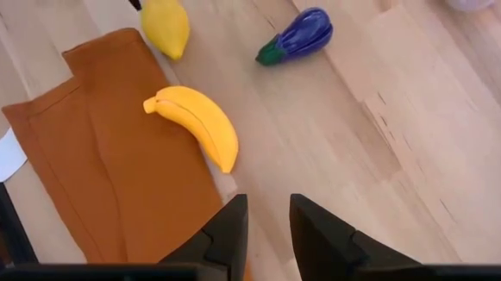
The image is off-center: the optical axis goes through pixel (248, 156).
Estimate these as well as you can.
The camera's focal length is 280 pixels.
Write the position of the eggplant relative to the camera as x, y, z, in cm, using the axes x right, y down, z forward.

(5.2, -10.8, 25.0)

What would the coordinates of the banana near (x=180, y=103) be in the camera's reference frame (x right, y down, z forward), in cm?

(-5.8, -4.7, 24.4)

